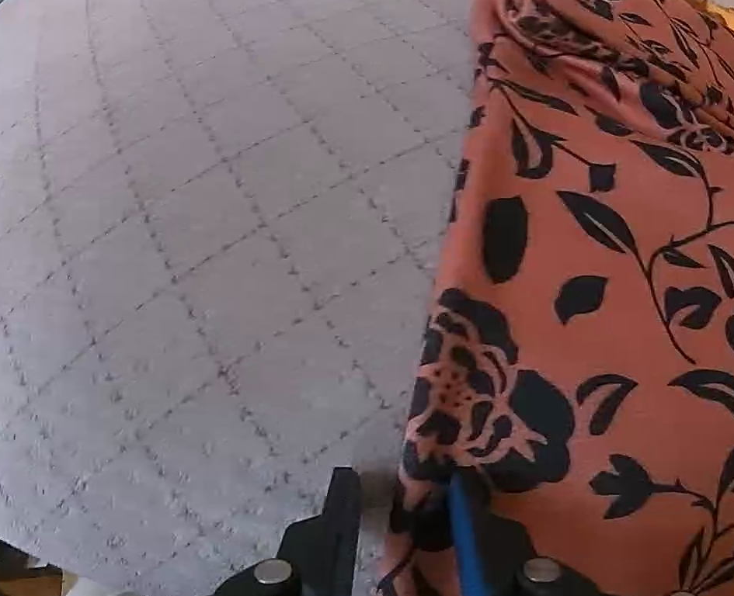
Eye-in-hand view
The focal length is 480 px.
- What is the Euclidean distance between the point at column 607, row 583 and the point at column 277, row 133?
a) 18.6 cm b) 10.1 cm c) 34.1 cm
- a)
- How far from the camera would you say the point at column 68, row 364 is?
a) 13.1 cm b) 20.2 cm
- a)
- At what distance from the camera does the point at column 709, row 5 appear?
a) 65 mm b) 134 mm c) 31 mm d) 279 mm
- d)
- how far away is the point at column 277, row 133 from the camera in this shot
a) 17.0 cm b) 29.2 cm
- a)
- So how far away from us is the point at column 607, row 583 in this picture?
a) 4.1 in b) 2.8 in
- a)
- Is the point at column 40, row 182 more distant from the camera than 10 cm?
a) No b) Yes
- b)
